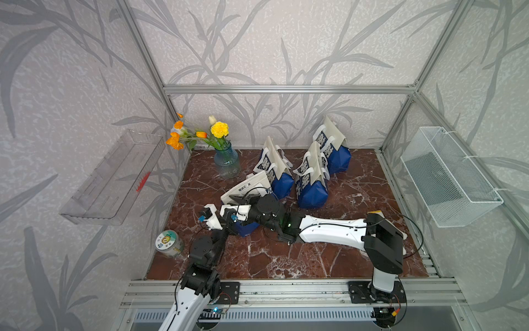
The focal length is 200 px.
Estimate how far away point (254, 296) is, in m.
0.75
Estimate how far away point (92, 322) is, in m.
0.62
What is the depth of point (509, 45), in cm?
60.0
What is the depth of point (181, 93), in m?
0.99
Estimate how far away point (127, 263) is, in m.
0.77
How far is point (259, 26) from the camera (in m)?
0.79
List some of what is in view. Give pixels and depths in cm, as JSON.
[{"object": "artificial flower bouquet", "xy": [180, 134], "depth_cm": 92.9}, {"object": "blue glass vase", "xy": [227, 163], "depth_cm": 101.0}, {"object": "white wire mesh basket", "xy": [459, 201], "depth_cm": 61.6}]
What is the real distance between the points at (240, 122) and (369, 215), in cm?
85.6
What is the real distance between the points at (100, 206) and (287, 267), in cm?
67.2
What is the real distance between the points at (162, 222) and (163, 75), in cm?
69.0
